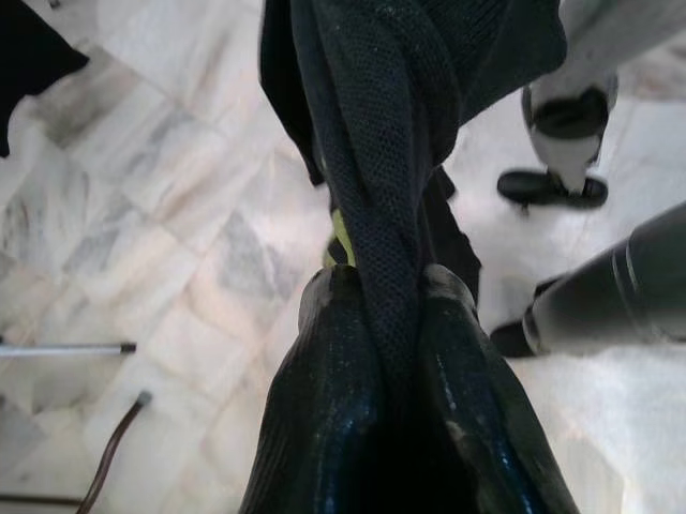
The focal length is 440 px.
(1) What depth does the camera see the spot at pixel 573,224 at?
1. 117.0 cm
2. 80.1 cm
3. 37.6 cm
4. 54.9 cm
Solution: 2. 80.1 cm
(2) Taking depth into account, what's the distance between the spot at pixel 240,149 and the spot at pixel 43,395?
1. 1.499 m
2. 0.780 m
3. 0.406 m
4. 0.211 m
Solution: 2. 0.780 m
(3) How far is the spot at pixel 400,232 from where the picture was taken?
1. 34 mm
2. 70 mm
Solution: 2. 70 mm
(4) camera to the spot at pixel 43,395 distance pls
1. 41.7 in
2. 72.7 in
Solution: 1. 41.7 in
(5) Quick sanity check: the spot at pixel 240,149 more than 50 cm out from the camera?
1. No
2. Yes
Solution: 2. Yes
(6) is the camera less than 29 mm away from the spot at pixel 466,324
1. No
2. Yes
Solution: 1. No
